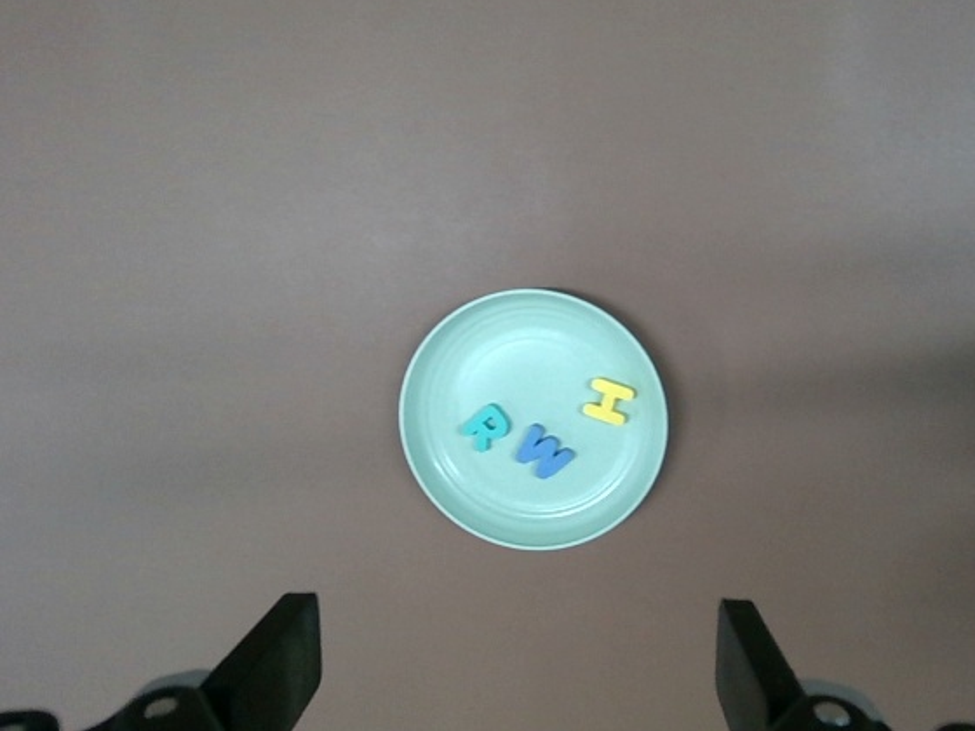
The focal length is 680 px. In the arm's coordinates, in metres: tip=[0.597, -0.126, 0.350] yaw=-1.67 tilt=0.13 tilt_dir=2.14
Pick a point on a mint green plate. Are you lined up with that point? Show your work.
Mint green plate: at (524, 352)
Where the gripper would land: (595, 383)
Offset right in the image: about -0.054 m
Offset up in the image: about 0.024 m
Image right, in the arm's axes = (cos(yaw), sin(yaw)) = (cos(-1.67), sin(-1.67)) = (-0.099, -0.995)
Image up, in the arm's axes = (-sin(yaw), cos(yaw)) = (0.995, -0.099)
Move = offset right * image right + offset up * image up = -0.054 * (-0.099, -0.995) + 0.024 * (0.995, -0.099) = (0.029, 0.051) m
New position = tip + move = (0.597, -0.126) + (0.029, 0.051) = (0.626, -0.075) m
Distance to move = sqrt(0.029^2 + 0.051^2) = 0.059 m
Lined up (within 0.02 m)? 0.059 >= 0.02, so no
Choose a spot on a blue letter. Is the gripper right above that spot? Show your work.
Blue letter: at (544, 449)
Where the gripper would land: (595, 383)
Offset right in the image: about -0.040 m
Offset up in the image: about -0.051 m
Image right, in the arm's axes = (cos(yaw), sin(yaw)) = (cos(-1.67), sin(-1.67)) = (-0.099, -0.995)
Image up, in the arm's axes = (-sin(yaw), cos(yaw)) = (0.995, -0.099)
Move = offset right * image right + offset up * image up = -0.040 * (-0.099, -0.995) + (-0.051) * (0.995, -0.099) = (-0.047, 0.045) m
New position = tip + move = (0.597, -0.126) + (-0.047, 0.045) = (0.550, -0.081) m
Distance to move = sqrt((-0.047)^2 + 0.045^2) = 0.065 m
Lined up (within 0.02 m)? 0.065 >= 0.02, so no
